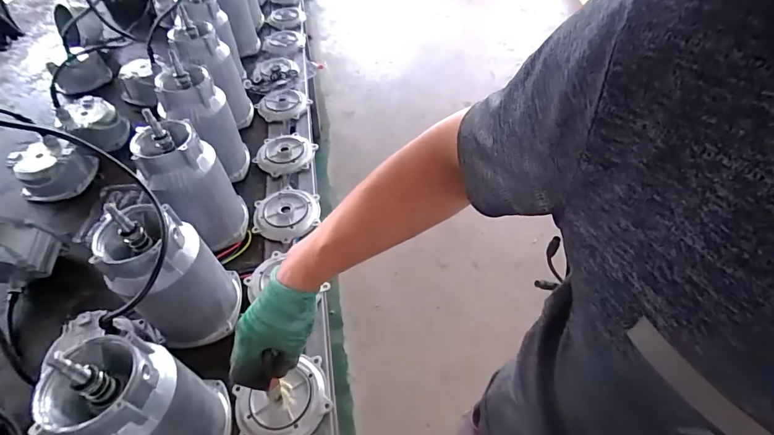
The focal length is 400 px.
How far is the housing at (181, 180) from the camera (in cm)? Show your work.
Opposite edges: (136, 128), (245, 236)
Physical size ≈ 26.1 cm
Size in pixels = √((245 - 136)² + (236 - 128)²) = 153 px
Depth = focal length · physical size / size in pixels = 400 · 26.1 / 153 = 68.2 cm
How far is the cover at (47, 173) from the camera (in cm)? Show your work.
Opposite edges: (7, 165), (99, 165)
Physical size ≈ 19.0 cm
Size in pixels = 99 - 7 = 92 px
Depth = focal length · physical size / size in pixels = 400 · 19.0 / 92 = 82.6 cm
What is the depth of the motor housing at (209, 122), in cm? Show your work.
Opposite edges: (156, 76), (250, 165)
Physical size ≈ 25.8 cm
Size in pixels = √((250 - 156)² + (165 - 76)²) = 129 px
Depth = focal length · physical size / size in pixels = 400 · 25.8 / 129 = 80.0 cm
